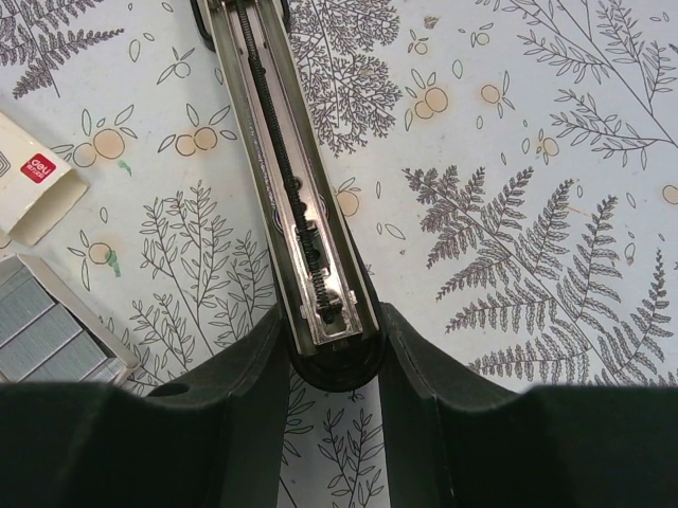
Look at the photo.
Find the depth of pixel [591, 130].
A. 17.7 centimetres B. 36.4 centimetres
A.
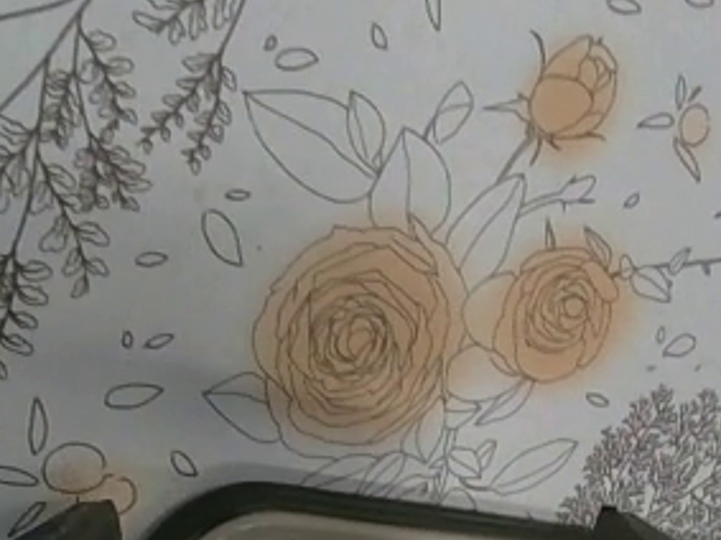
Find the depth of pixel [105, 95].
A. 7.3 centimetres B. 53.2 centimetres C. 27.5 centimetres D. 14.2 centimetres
D.
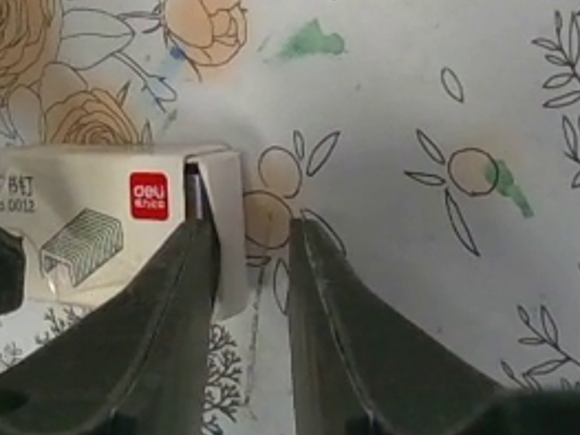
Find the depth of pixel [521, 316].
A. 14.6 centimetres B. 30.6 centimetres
A.
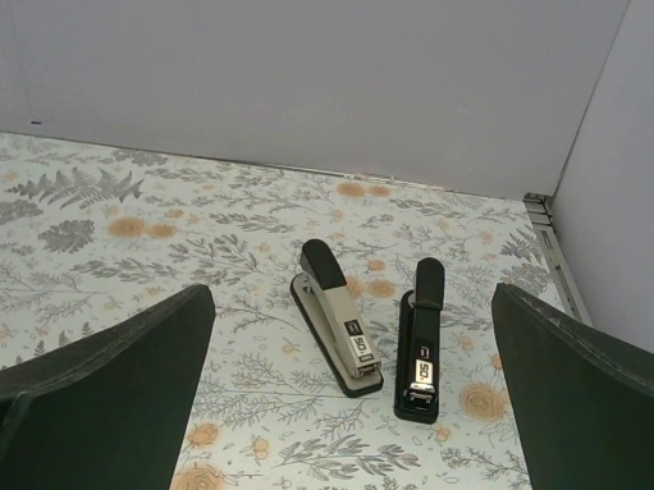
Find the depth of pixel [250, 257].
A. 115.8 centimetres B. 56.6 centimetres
B.
